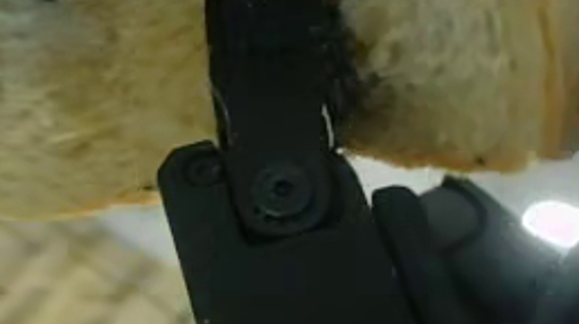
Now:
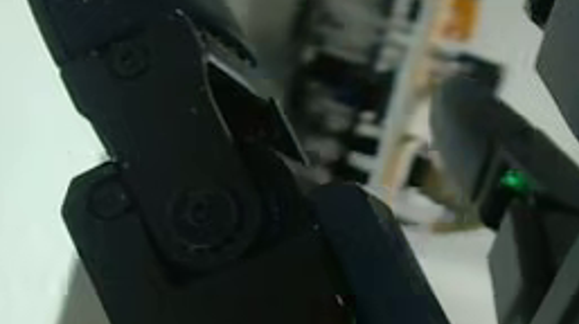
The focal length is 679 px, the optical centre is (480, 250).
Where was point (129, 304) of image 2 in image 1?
on the gripper
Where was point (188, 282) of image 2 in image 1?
on the gripper
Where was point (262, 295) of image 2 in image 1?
on the gripper
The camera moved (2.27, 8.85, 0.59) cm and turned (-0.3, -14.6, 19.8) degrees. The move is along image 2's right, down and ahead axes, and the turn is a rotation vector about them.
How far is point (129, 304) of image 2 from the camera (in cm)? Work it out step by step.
In image 1: it moves with the camera, so can't triangulate
Depth by eye ≈ 7.0 cm
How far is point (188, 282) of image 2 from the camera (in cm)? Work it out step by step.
In image 1: it moves with the camera, so can't triangulate
Depth by eye ≈ 7.1 cm
